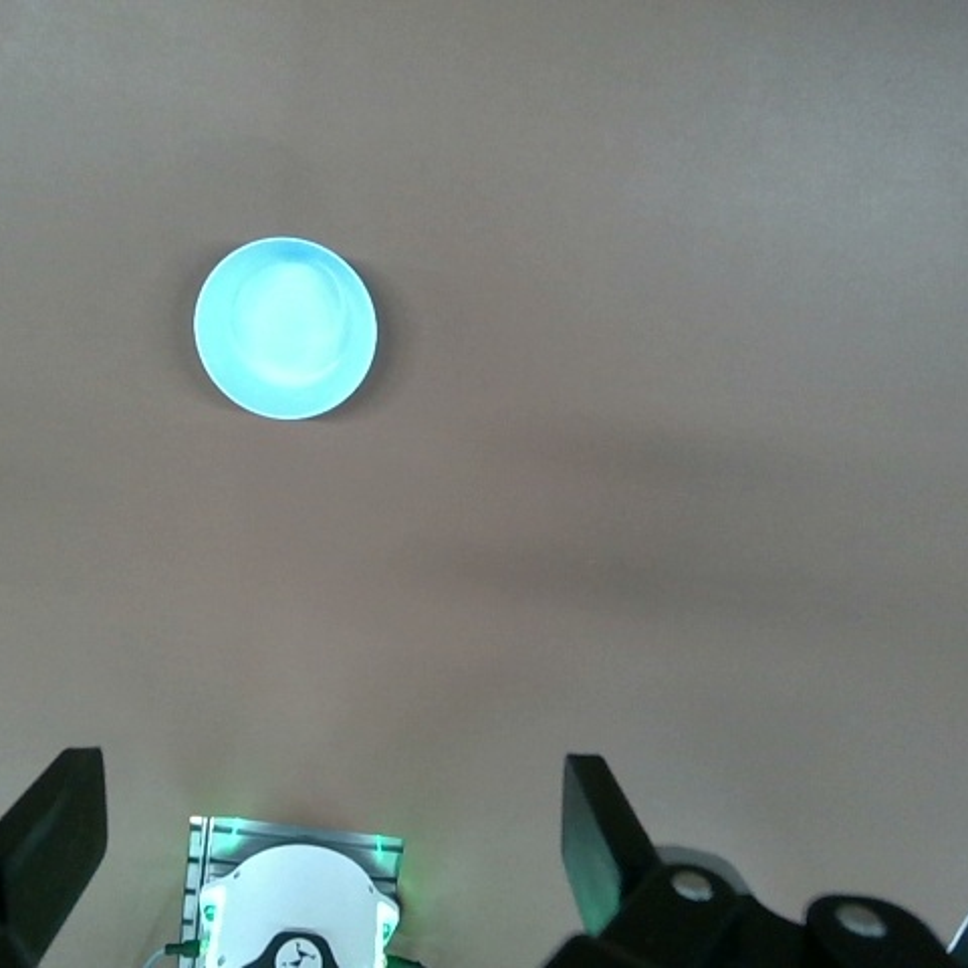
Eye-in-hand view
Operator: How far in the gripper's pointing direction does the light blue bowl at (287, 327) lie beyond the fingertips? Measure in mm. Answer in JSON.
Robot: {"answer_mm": 413}
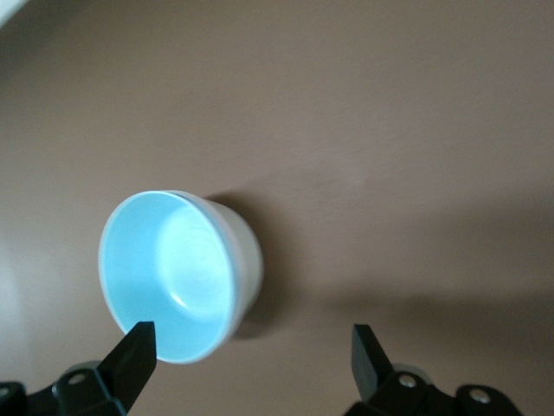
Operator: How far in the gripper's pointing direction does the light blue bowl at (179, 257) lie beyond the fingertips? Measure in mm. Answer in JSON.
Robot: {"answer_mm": 122}
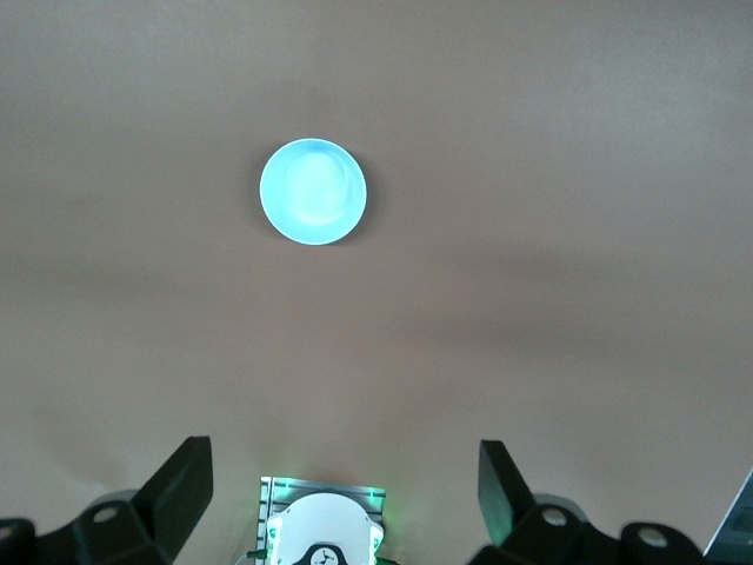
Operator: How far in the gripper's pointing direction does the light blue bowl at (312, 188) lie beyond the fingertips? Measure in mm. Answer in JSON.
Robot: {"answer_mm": 412}
